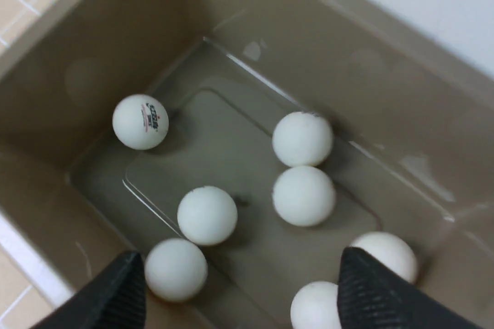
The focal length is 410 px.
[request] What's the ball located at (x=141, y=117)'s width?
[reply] 3.9 cm
